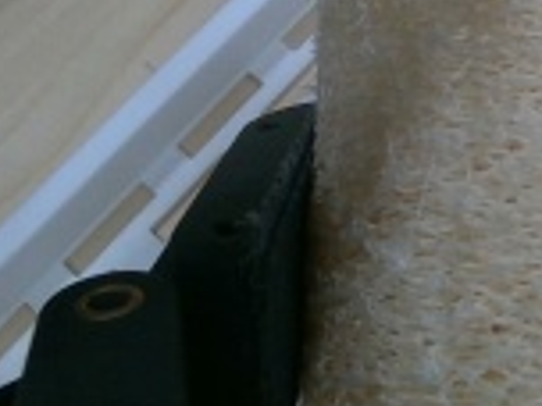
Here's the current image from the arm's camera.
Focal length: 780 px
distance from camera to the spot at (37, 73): 7.4 in.
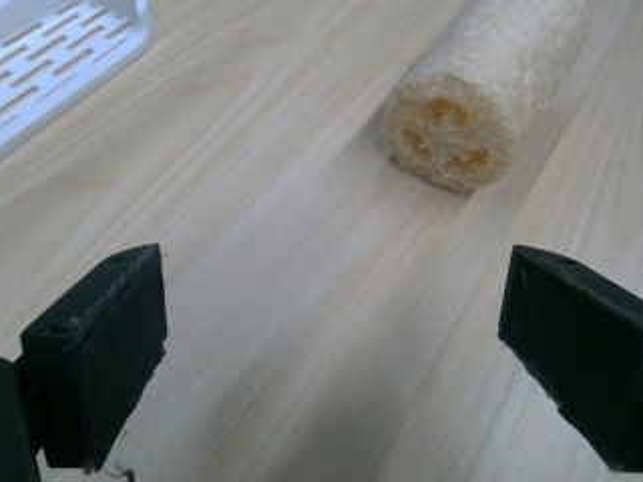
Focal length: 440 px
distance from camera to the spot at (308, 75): 8.0 in.
